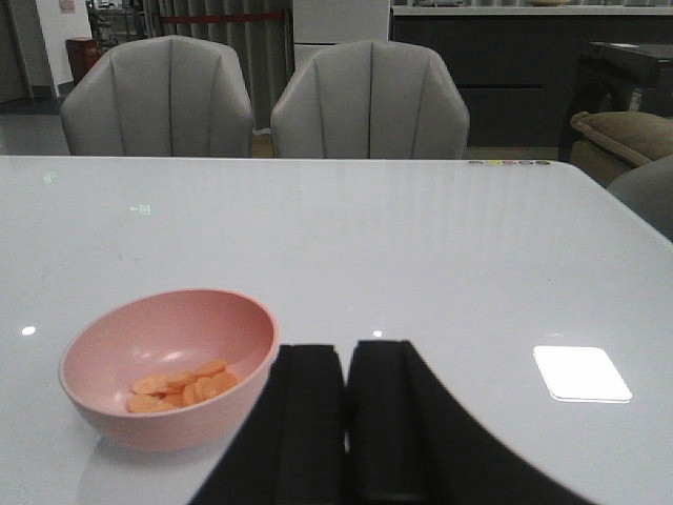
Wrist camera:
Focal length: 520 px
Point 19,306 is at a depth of 19 in.
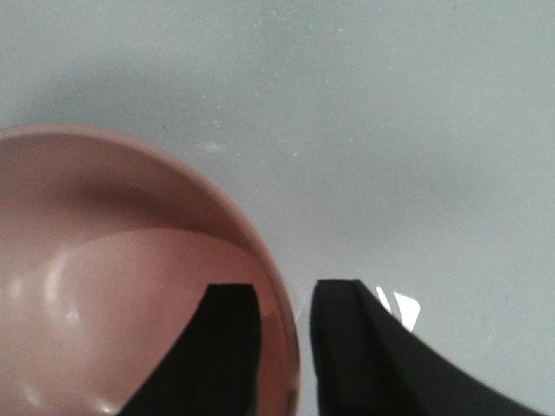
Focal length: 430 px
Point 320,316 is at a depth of 4 in.
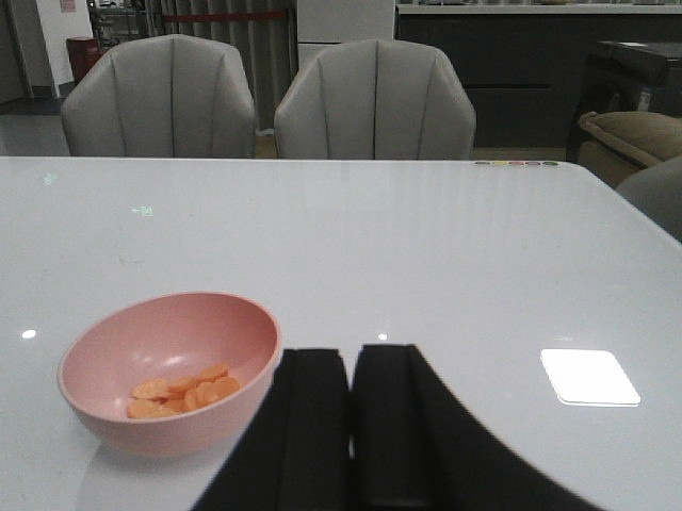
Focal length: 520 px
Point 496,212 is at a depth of 27 in.
